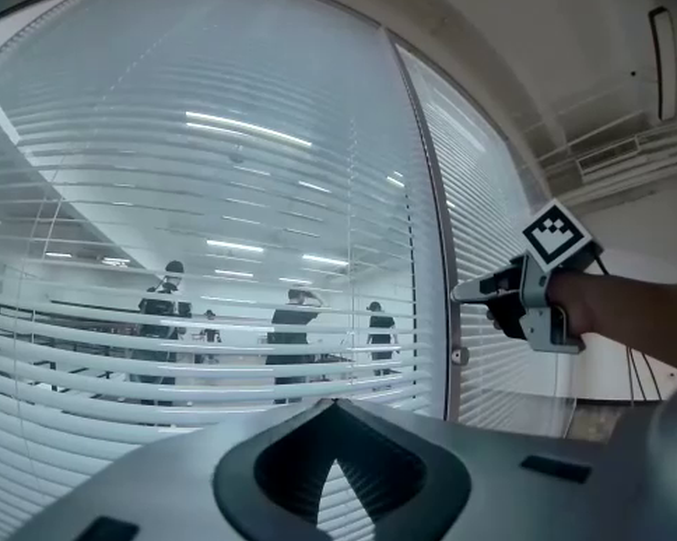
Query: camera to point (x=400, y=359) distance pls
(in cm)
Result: 26cm
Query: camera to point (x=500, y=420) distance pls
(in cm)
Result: 36cm
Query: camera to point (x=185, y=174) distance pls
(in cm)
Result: 18cm
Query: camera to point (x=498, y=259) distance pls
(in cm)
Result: 48cm
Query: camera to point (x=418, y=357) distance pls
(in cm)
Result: 27cm
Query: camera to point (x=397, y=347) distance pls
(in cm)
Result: 26cm
